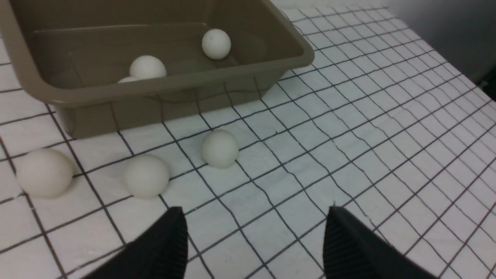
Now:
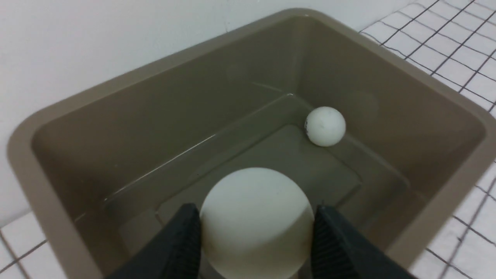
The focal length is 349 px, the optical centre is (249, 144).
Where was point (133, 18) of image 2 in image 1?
out of view
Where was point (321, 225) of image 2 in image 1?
on the gripper
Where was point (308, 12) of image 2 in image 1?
out of view
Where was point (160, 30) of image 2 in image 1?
out of view
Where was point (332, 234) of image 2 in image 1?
on the gripper
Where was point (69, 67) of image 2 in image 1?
out of view
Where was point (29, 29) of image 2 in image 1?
out of view
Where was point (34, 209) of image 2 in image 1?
out of view
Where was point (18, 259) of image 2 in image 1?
out of view
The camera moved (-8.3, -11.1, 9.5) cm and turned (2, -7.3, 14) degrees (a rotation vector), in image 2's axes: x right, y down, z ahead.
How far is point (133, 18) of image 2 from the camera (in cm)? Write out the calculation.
Match in image 1: out of view, so can't triangulate
Depth by eye ≈ 27.1 cm
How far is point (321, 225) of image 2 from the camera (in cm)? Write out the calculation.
Match in image 1: it moves with the camera, so can't triangulate
Depth by eye ≈ 10.5 cm
